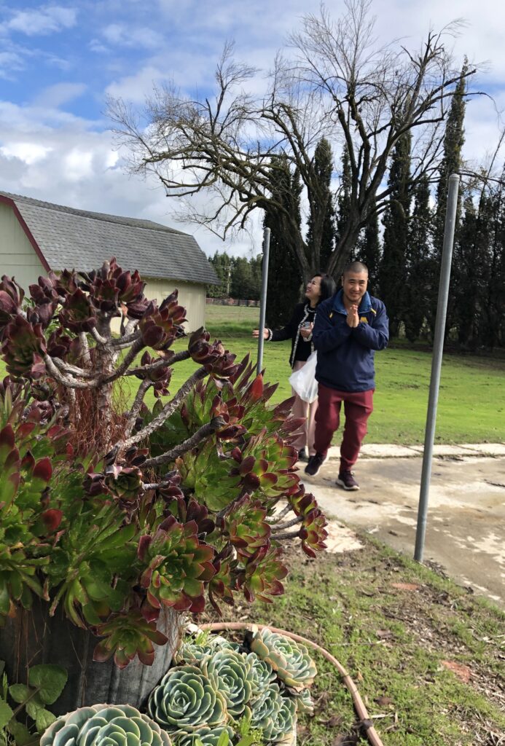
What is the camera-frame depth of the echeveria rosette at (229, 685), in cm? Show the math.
Edges: (206, 656), (242, 711)
Physical span parallel to the image plane ≈ 19.7 cm
Span in pixels = √((242 − 206)² + (711 − 656)²) = 66 px
Focal length ≈ 580 px
Distance from the camera = focal length × physical span ÷ span in pixels = 580 × 19.7 ÷ 66 = 173.1 cm
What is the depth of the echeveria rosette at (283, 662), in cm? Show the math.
Edges: (258, 628), (312, 683)
Physical span parallel to the image plane ≈ 25.5 cm
Span in pixels = √((312 − 258)² + (683 − 628)²) = 77 px
Distance from the camera = focal length × physical span ÷ span in pixels = 580 × 25.5 ÷ 77 = 192.1 cm
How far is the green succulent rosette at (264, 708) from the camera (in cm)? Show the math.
Edges: (275, 683), (264, 737)
Physical span parallel to the image plane ≈ 16.5 cm
Span in pixels = √((275 − 264)² + (737 − 683)²) = 55 px
Distance from the camera = focal length × physical span ÷ span in pixels = 580 × 16.5 ÷ 55 = 174.0 cm
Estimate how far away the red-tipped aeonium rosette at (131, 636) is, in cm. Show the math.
Edges: (98, 639), (168, 639)
Physical span parallel to the image plane ≈ 14.9 cm
Span in pixels = 168 − 98 = 70 px
Distance from the camera = focal length × physical span ÷ span in pixels = 580 × 14.9 ÷ 70 = 123.5 cm
